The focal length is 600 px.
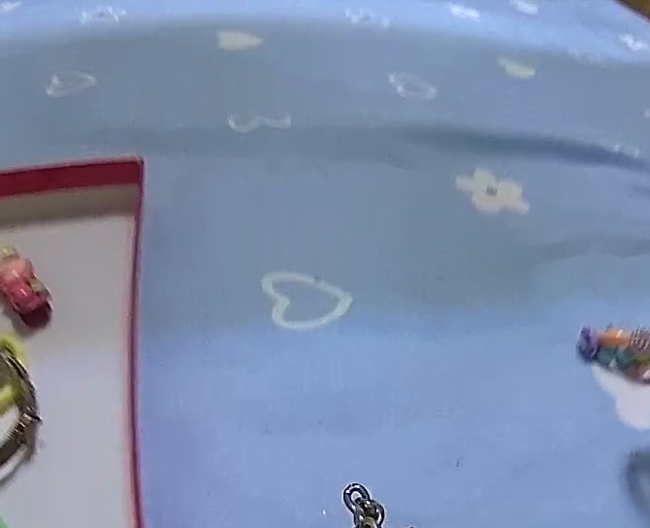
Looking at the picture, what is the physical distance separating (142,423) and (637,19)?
0.885 m

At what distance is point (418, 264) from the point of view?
27.7 cm

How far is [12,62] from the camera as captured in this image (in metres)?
0.417

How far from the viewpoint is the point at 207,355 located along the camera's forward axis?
0.220 meters

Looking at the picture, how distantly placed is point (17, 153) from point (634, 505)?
0.359 metres

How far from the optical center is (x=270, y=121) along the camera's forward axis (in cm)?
36.2

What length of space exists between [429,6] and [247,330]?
522 mm

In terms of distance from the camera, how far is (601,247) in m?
0.310

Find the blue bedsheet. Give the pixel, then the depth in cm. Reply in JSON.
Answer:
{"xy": [423, 205], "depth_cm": 31.5}

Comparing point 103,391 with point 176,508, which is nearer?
point 176,508

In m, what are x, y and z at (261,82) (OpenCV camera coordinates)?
(-0.045, -0.128, 0.405)

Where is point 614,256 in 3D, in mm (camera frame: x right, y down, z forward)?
(158, -10, 305)

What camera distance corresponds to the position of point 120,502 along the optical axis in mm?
168

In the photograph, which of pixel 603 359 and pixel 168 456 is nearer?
pixel 168 456

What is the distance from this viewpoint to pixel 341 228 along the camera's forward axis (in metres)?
0.290

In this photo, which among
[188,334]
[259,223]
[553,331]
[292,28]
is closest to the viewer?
[188,334]

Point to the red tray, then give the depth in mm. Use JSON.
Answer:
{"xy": [137, 321], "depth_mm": 230}

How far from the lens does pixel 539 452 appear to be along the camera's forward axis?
0.647ft

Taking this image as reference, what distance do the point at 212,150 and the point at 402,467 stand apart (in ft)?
0.700
